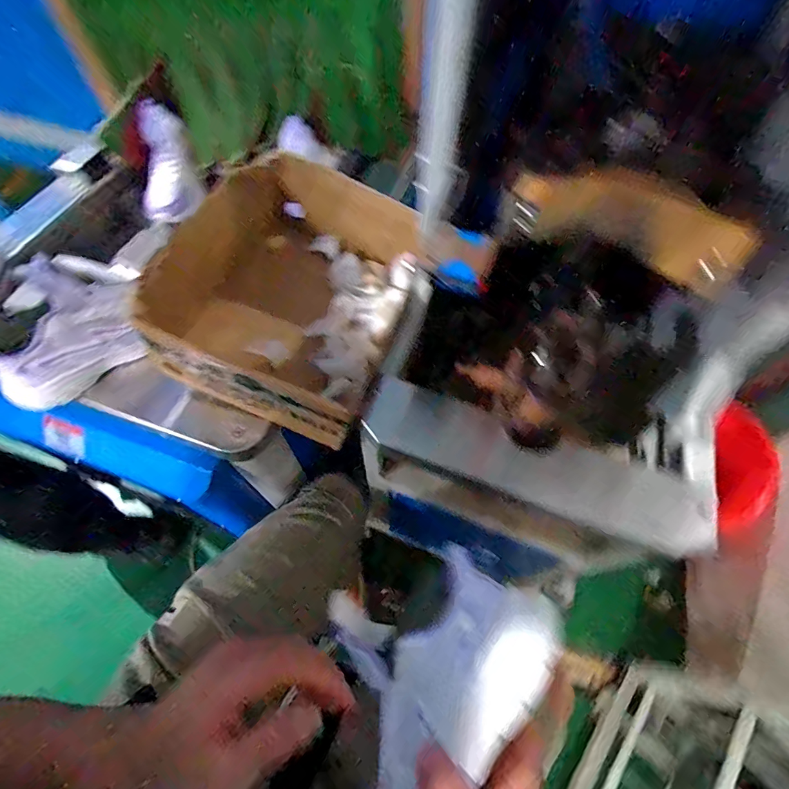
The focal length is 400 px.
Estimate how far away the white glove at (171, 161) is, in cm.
76.3
